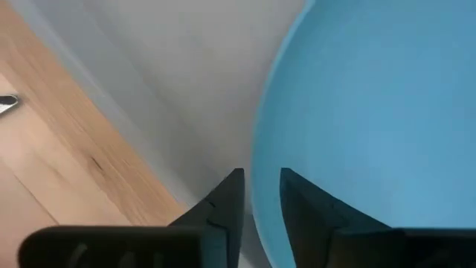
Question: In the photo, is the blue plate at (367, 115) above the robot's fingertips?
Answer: Yes.

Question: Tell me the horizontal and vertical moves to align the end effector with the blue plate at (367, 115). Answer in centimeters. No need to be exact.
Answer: 6 cm right, 2 cm up.

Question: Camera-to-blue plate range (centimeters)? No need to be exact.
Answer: 12 cm.

